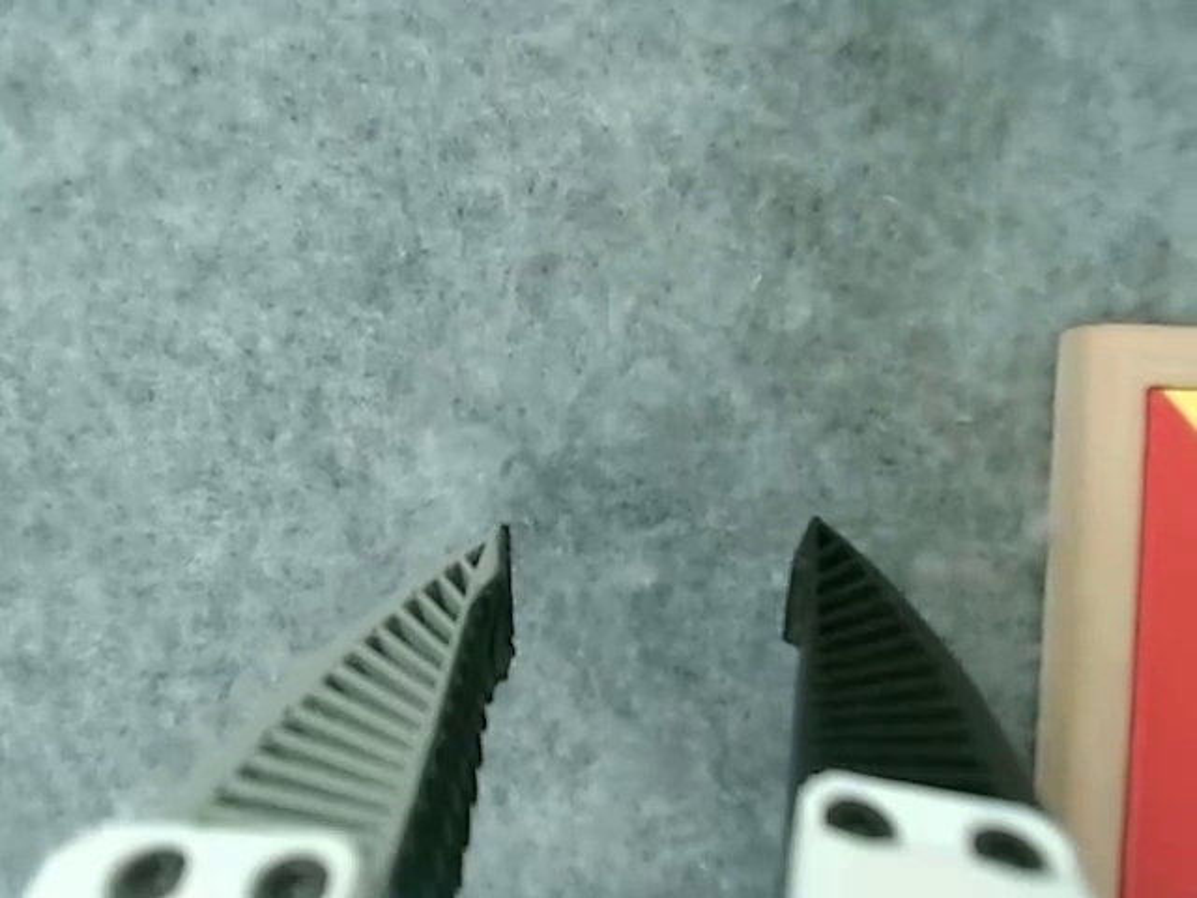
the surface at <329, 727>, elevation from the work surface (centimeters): 5
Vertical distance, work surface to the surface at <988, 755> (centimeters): 6
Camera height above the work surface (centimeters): 14
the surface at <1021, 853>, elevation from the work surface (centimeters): 7
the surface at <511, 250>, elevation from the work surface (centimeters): 0
